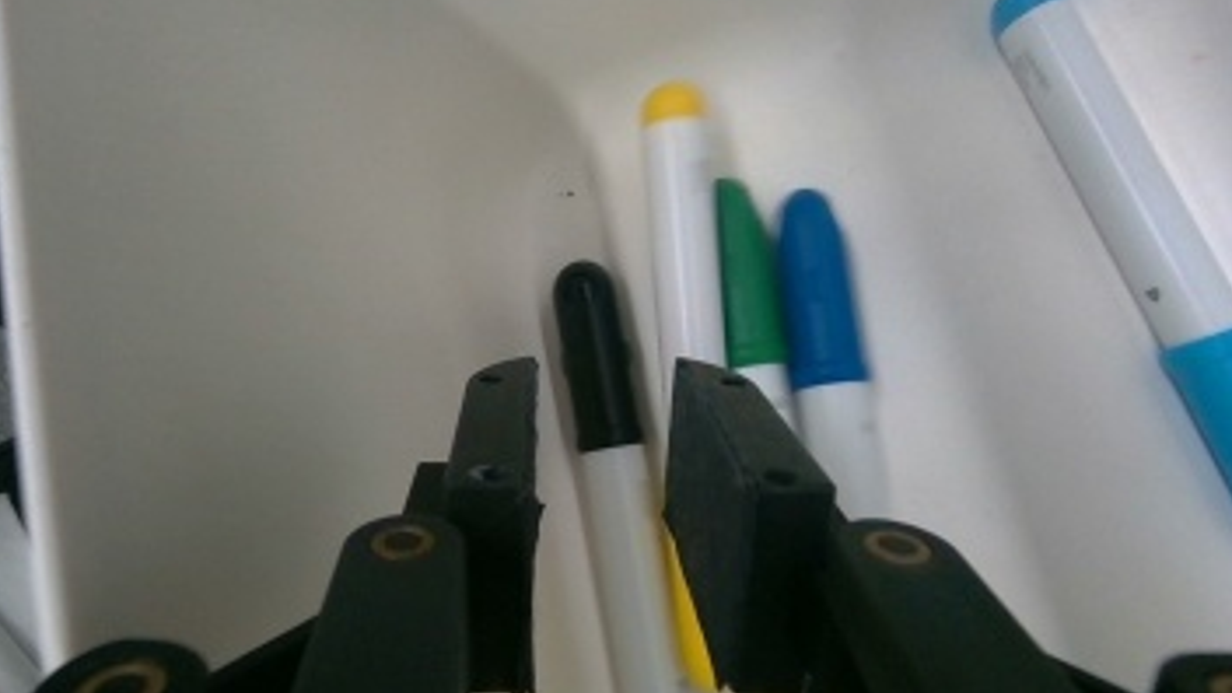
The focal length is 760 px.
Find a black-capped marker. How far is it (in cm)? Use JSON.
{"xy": [593, 355], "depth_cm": 18.2}
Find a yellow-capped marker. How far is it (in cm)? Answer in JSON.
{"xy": [677, 110], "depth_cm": 19.1}
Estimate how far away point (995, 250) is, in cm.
17.5
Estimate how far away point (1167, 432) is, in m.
0.16
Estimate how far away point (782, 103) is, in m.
0.19
